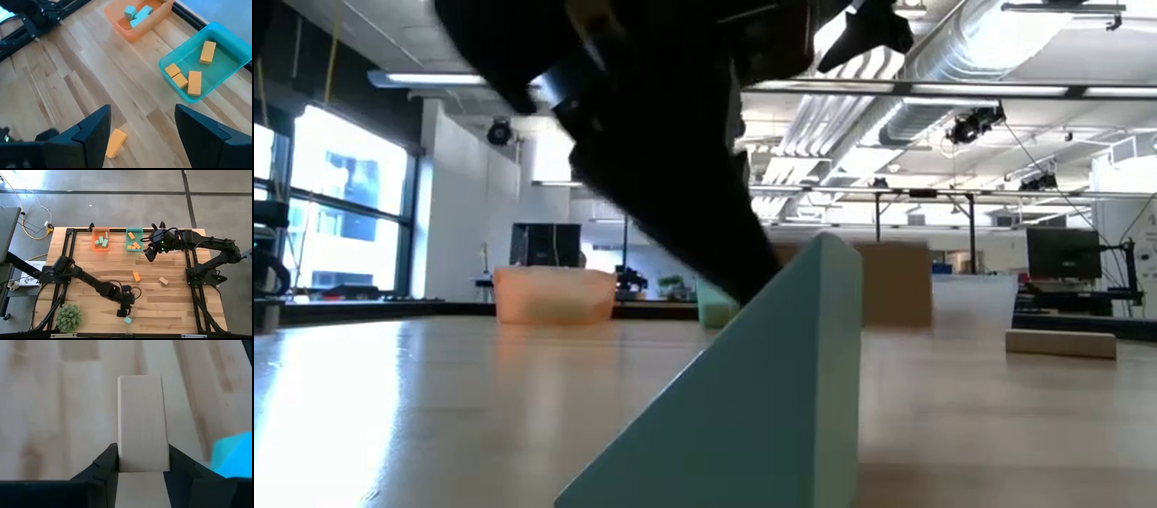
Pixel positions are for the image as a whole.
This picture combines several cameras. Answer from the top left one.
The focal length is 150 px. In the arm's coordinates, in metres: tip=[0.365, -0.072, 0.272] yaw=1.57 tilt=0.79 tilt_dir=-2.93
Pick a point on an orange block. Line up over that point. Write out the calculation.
Orange block: pixel (114, 142)
Spot straight below the gripper: (159, 138)
Gap right in the picture ≈ -0.101 m
Gap up in the picture ≈ -0.011 m
Picture right, in the arm's axes = (cos(yaw), sin(yaw)) = (cos(1.57), sin(1.57)) = (0.001, 1.000)
Picture up, in the arm's axes = (-sin(yaw), cos(yaw)) = (-1.000, 0.001)
Move = gap right × picture right + gap up × picture up = -0.101 × (0.001, 1.000) + (-0.011) × (-1.000, 0.001) = (0.011, -0.101) m
Goal = tip + move = (0.365, -0.072) + (0.011, -0.101) = (0.376, -0.173) m
Distance to move = √(0.011² + (-0.101)²) = 0.102 m
Lined up before moving (within 0.02 m)? 0.102 ≥ 0.02, so no
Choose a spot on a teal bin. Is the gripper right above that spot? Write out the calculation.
Teal bin: pixel (232, 39)
Spot straight below the gripper: (159, 138)
Gap right in the picture ≈ 0.192 m
Gap up in the picture ≈ 0.217 m
Picture right, in the arm's axes = (cos(yaw), sin(yaw)) = (cos(1.57), sin(1.57)) = (0.001, 1.000)
Picture up, in the arm's axes = (-sin(yaw), cos(yaw)) = (-1.000, 0.001)
Move = gap right × picture right + gap up × picture up = 0.192 × (0.001, 1.000) + 0.217 × (-1.000, 0.001) = (-0.217, 0.192) m
Goal = tip + move = (0.365, -0.072) + (-0.217, 0.192) = (0.148, 0.120) m
Distance to move = √((-0.217)² + 0.192²) = 0.290 m
Lined up (within 0.02 m)? 0.290 ≥ 0.02, so no
